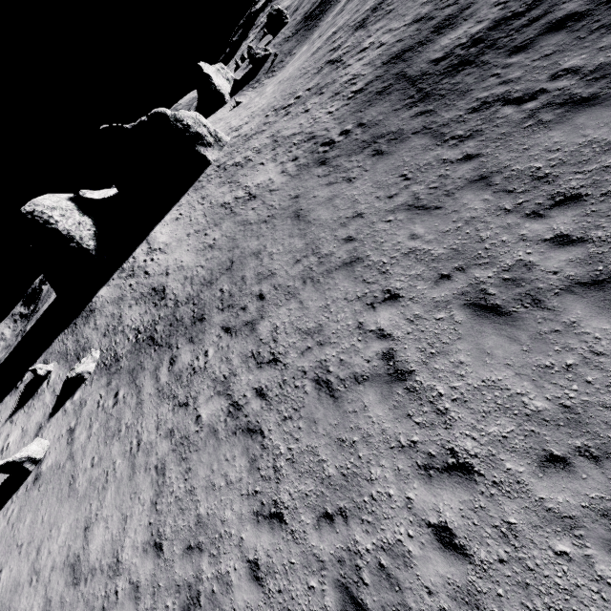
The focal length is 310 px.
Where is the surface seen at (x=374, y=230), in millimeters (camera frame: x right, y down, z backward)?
(2236, -2421, -9867)

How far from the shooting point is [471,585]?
4.36 metres

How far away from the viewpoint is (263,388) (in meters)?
9.27

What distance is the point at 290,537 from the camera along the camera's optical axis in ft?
20.9

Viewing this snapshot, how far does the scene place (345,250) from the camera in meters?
10.3

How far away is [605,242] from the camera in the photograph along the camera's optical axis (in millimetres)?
5512

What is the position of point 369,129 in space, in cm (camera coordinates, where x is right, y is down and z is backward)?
(285, -780, -1353)

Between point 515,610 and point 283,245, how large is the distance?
38.8ft

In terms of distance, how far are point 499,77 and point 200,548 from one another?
16.0 metres

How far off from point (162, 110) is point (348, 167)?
21465 millimetres

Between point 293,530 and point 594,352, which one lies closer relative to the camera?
point 594,352

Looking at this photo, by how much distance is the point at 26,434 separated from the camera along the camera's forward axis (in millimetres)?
16656

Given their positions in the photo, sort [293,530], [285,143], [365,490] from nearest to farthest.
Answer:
[365,490] → [293,530] → [285,143]

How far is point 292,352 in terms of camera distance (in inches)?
367

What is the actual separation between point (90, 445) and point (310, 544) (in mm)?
11924

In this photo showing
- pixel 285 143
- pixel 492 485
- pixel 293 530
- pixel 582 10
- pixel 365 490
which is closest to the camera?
pixel 492 485

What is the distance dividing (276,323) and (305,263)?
255 centimetres

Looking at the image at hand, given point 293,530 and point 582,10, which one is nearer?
point 293,530

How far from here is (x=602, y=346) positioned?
480cm

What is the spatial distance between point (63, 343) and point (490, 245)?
85.7ft

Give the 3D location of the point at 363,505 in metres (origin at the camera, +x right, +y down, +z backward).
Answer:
(1.10, 3.81, -5.82)

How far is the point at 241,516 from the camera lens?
24.0 ft

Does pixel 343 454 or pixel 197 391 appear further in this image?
pixel 197 391
